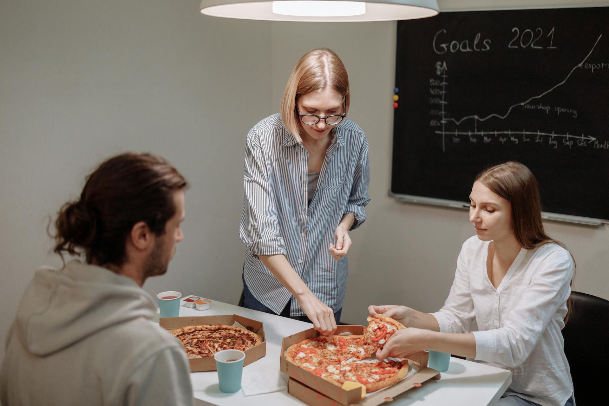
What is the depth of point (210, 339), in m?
1.710
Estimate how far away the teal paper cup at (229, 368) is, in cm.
144.4
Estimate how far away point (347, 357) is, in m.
1.590
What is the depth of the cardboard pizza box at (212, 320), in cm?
179.5
